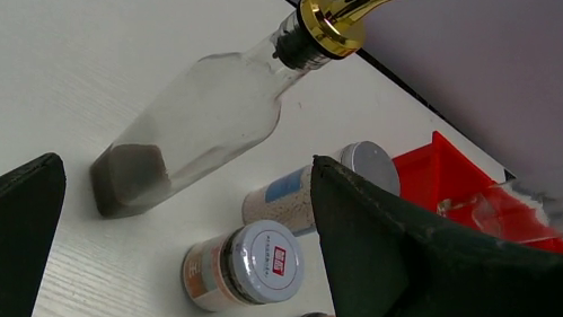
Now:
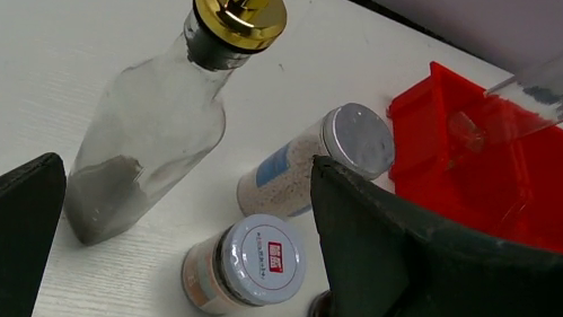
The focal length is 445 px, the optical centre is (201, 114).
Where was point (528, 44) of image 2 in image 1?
[519, 139]
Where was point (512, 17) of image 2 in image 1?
[509, 111]
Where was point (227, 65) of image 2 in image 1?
[305, 66]
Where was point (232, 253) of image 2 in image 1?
[243, 248]
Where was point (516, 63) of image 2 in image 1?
[507, 156]
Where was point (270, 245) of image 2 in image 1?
[276, 249]
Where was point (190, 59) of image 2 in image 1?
[275, 55]
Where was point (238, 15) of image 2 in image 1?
[333, 24]
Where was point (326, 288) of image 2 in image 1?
[306, 312]
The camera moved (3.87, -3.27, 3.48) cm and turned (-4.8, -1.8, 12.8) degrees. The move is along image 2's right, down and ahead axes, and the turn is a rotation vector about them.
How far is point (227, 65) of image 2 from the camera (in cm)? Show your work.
Same point in image 1: (305, 66)
Lens distortion: small
Without the rotation = (305, 66) rotated by (4.8, 1.8, -12.8) degrees = (304, 4)
Disparity in x = 304 - 227 = 77 px
Pixels from centre = 304 - 201 = 103 px
Depth = (focal length × move right - pixels from centre × move ahead) / disparity = (445 × 3.87 - 103 × 3.48) / 77 = (1722.15 - 358.44) / 77 = 1363.71 / 77 = 17.7 cm
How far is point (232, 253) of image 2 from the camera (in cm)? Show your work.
Same point in image 1: (243, 248)
Lens distortion: small
Without the rotation = (243, 248) rotated by (4.8, 1.8, -12.8) degrees = (280, 195)
Disparity in y = 195 - 253 = -58 px
Pixels from centre = 195 - 114 = 81 px
Depth = (focal length × move down - pixels from centre × move ahead) / disparity = (445 × (-3.27) - 81 × 3.48) / (-58) = (-1455.15 - 281.88) / (-58) = -1737.03 / (-58) = 29.9 cm
